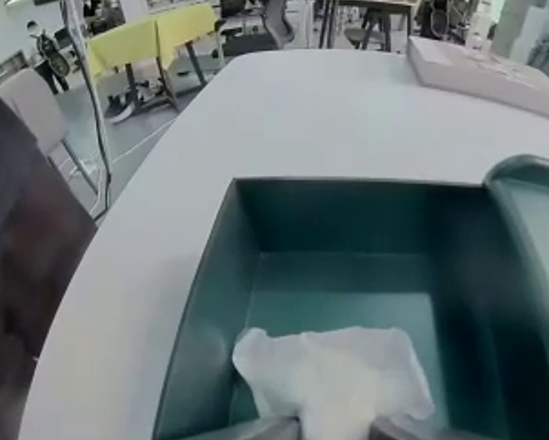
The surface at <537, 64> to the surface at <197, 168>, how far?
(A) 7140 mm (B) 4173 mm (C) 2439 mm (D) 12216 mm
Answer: B
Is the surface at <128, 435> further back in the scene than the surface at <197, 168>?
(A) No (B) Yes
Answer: A
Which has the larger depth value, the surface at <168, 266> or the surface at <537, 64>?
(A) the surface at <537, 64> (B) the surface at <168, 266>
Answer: A
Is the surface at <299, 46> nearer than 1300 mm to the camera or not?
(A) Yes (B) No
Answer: B
